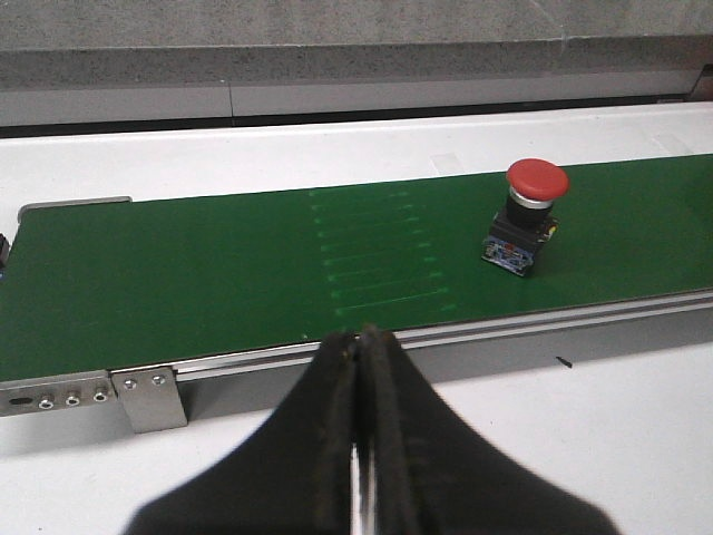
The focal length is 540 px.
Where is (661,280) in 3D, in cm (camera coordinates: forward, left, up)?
(38.5, -21.2, -2.6)

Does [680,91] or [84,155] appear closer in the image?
[84,155]

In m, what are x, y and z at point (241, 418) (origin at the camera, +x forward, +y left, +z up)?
(0.370, 0.078, -0.118)

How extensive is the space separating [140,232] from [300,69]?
27.4cm

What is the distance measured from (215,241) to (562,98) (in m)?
0.49

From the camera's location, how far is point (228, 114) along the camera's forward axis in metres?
0.61

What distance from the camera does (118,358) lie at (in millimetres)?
318

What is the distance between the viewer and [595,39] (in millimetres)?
614

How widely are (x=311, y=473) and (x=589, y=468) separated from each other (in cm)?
35.1

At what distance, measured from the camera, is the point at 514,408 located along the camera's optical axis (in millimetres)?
387

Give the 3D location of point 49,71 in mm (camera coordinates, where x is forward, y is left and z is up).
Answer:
(536, 299, 166)

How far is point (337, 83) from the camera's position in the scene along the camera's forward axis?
0.60 m

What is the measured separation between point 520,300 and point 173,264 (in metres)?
0.24

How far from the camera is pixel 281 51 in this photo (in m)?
0.56

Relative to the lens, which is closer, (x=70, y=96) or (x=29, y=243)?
(x=29, y=243)

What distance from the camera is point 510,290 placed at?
14.65 inches

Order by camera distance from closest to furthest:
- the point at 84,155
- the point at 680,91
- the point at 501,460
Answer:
the point at 501,460
the point at 84,155
the point at 680,91

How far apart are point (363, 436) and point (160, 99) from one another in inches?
21.96

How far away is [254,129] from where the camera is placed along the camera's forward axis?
61.4 centimetres

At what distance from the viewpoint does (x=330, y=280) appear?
1.215ft

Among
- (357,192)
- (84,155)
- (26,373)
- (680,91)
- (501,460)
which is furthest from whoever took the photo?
(680,91)

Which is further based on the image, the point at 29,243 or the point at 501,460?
the point at 29,243

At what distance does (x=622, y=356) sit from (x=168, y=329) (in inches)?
13.11
